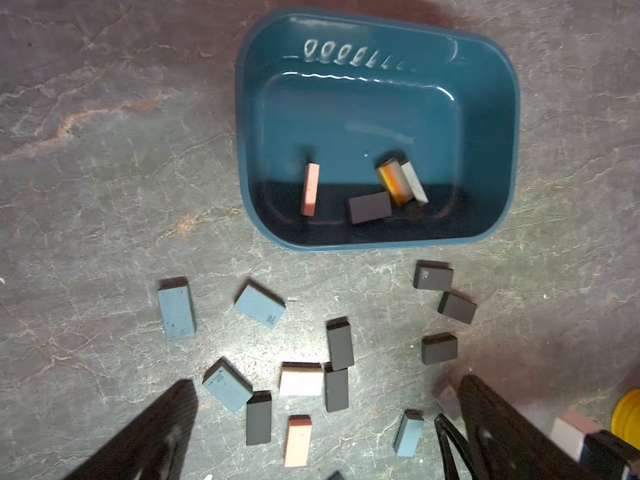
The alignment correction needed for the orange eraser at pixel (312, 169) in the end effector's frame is 1 cm left and 3 cm up.
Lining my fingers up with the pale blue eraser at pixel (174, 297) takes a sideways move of 14 cm left.
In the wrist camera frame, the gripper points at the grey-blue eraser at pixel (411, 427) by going down.
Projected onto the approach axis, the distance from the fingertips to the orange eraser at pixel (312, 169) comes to 18 cm.
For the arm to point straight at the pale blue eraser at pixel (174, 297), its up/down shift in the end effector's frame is 7 cm down.
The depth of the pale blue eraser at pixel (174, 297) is 24 cm.
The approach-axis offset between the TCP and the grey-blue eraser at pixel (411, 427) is 13 cm.
